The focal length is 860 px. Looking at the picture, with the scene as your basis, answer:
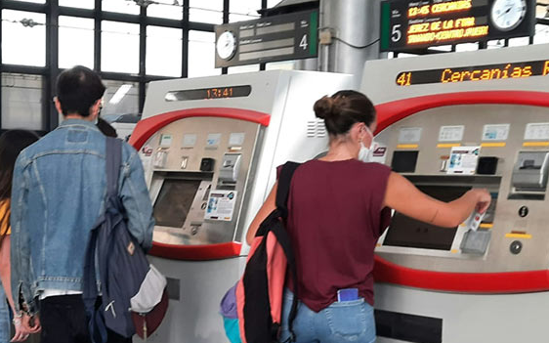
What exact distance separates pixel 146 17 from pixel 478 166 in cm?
1229

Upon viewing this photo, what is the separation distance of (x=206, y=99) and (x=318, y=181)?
1565mm

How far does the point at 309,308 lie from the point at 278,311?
0.10 metres

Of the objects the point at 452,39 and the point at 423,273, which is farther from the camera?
the point at 452,39

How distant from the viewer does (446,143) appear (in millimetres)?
2967

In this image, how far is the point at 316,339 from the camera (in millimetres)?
2624

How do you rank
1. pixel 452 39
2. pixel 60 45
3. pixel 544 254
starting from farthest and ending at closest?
pixel 60 45
pixel 452 39
pixel 544 254

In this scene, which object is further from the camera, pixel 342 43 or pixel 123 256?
pixel 342 43

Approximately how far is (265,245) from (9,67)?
39.0 ft

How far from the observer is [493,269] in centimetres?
267

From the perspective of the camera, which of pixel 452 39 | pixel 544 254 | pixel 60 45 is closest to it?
pixel 544 254

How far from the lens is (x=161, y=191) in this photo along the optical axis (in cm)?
414

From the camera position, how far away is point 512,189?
2730mm

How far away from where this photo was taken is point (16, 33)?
13.7 metres

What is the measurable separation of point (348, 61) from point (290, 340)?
1995 mm

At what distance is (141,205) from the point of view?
2.93 meters

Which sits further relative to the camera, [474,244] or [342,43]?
[342,43]

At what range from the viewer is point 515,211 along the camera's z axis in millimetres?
2689

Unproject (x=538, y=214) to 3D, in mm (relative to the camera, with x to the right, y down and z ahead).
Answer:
(804, 131, 2620)

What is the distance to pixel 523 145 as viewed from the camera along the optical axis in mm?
2746

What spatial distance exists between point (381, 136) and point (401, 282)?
0.58 meters

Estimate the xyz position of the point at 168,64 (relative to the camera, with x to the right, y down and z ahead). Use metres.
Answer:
(-1.84, -1.84, 14.95)

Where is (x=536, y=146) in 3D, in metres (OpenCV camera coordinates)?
(0.82, -0.08, 2.71)
